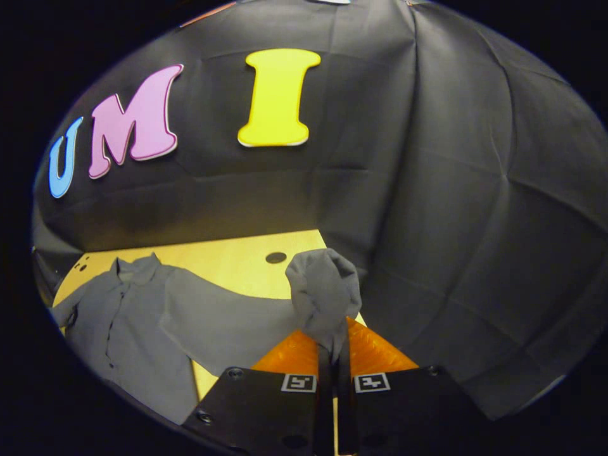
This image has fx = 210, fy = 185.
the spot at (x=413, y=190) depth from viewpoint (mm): 437
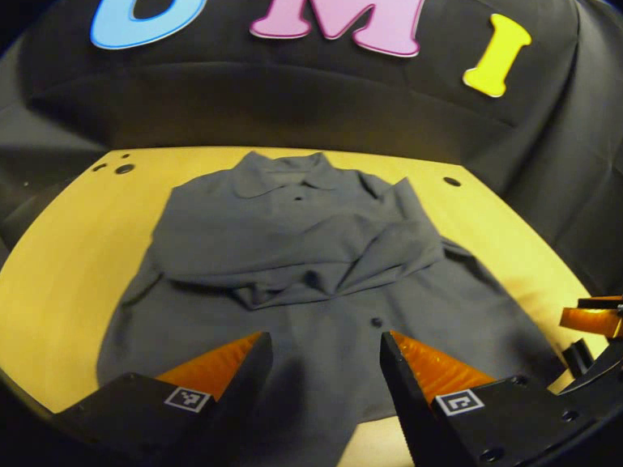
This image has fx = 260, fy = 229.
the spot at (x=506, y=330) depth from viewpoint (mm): 233
